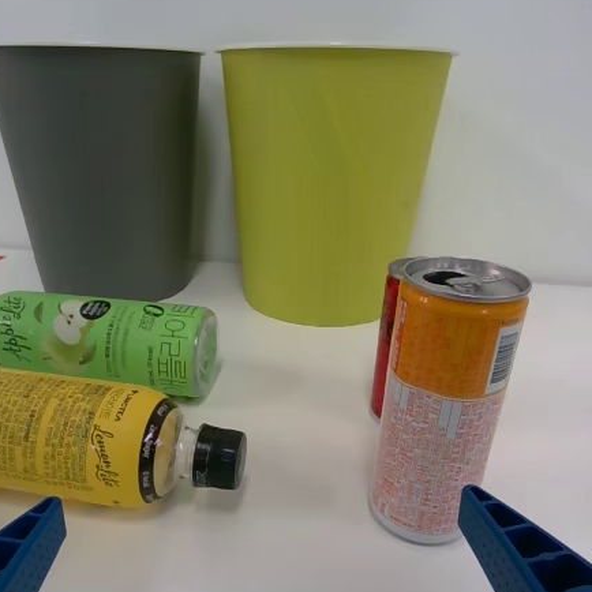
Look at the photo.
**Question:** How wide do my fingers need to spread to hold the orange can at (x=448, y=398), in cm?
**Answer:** Close to 5.1 centimeters.

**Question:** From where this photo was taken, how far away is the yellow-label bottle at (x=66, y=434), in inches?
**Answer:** It's about 10.0 inches away.

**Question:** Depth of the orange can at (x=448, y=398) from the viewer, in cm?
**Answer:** 22.4 centimeters, roughly.

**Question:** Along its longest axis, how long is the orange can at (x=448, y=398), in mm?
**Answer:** close to 137 millimeters

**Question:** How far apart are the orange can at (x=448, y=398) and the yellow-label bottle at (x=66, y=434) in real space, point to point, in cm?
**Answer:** Approximately 17.5 centimeters.

